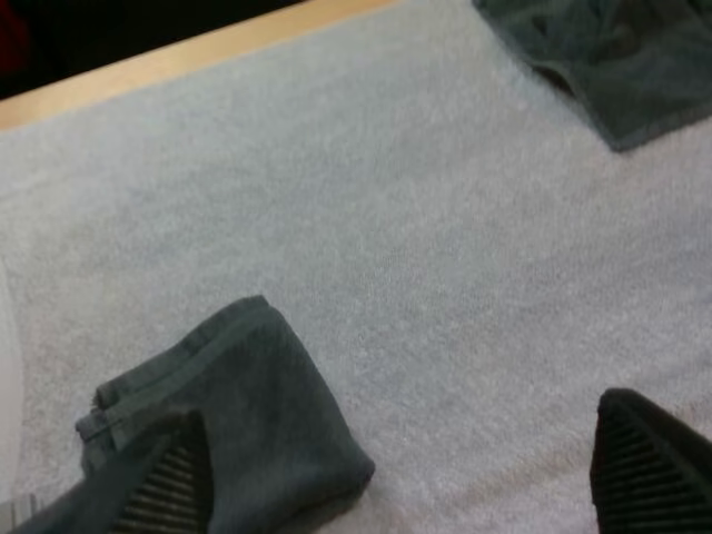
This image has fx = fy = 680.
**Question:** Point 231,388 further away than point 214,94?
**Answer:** no

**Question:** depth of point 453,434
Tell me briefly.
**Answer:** Depth: 16.9 in.

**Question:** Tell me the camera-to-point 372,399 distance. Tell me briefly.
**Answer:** 17.7 in from the camera.

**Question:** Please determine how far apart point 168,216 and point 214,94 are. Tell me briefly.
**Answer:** About 5.9 in, straight-line.

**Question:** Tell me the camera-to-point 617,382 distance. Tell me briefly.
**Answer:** It's 17.3 in away.

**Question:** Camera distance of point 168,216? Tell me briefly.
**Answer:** Around 22.1 in.

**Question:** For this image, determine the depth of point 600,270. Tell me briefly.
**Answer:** It's about 19.2 in away.

